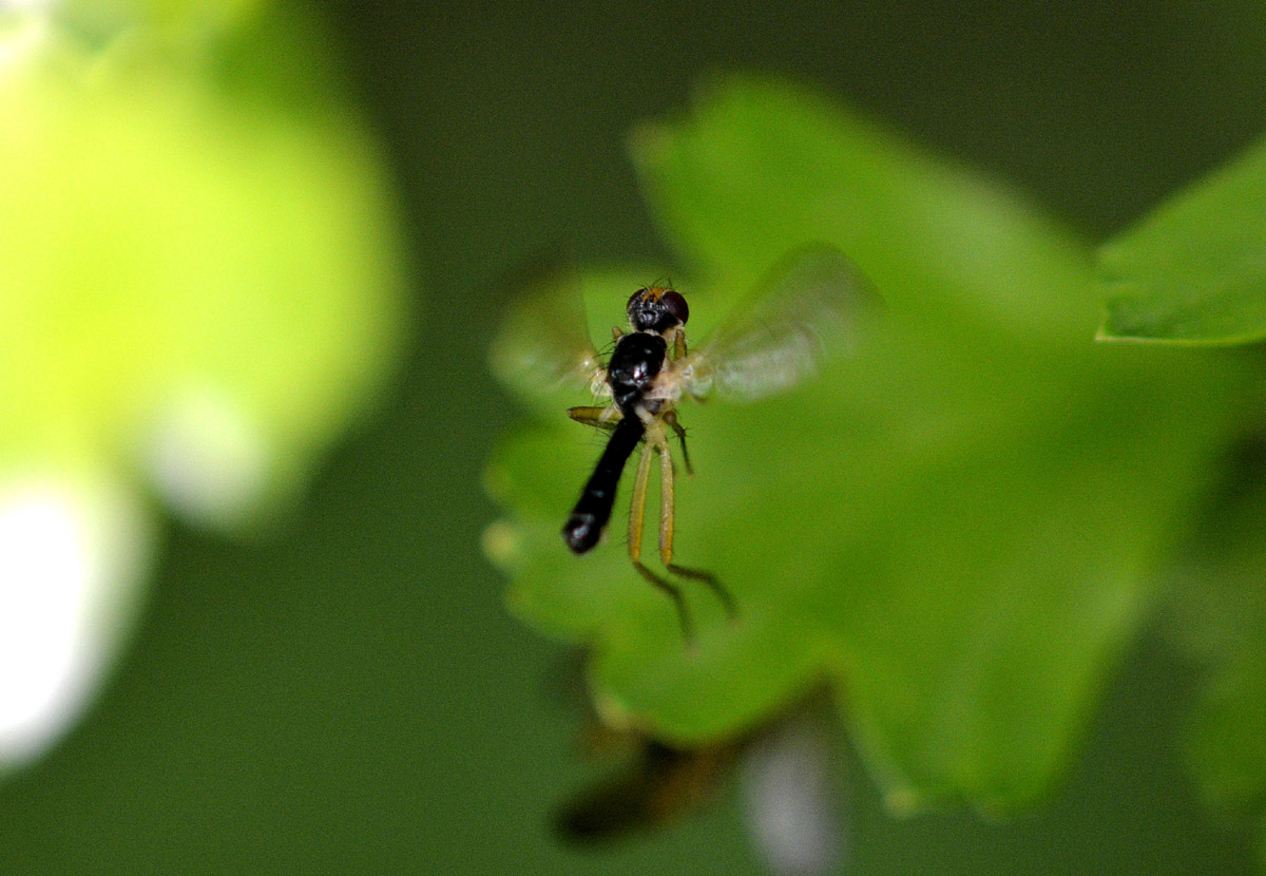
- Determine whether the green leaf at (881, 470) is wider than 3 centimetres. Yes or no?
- no
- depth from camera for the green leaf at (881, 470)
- 4.2 centimetres
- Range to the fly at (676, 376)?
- 3.8 centimetres
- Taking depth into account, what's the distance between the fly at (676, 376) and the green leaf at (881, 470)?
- 0.6 centimetres
